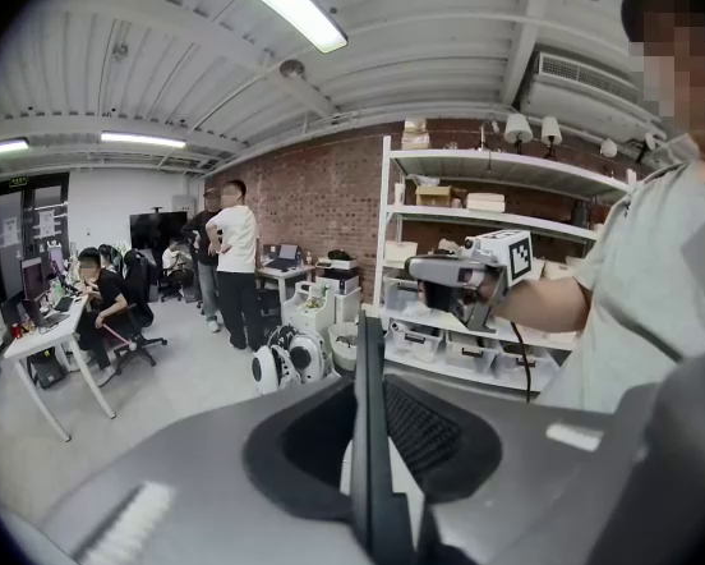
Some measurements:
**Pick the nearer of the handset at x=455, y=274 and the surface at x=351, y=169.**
handset at x=455, y=274

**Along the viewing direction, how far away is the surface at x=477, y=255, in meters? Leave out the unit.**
0.260

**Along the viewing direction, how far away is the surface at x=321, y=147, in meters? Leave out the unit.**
2.286

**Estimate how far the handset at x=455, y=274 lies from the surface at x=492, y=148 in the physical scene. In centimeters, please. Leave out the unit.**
226.7

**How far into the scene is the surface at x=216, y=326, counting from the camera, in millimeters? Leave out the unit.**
2208

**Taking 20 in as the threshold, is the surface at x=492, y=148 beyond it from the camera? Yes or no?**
Yes.

